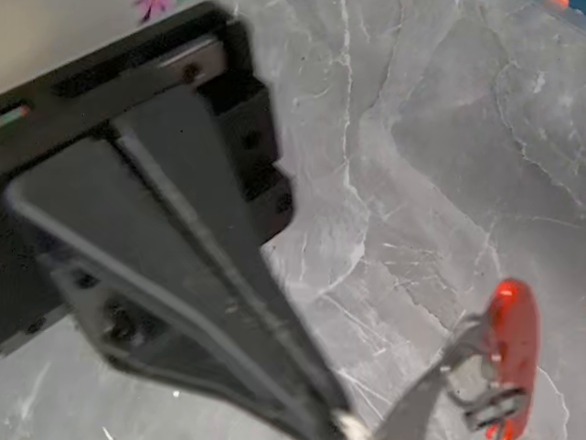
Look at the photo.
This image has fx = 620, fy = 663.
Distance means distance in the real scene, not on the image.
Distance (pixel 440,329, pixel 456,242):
7 centimetres.
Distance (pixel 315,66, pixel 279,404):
53 centimetres.
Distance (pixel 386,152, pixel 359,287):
13 centimetres.
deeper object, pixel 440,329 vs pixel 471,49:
Pixel 471,49.
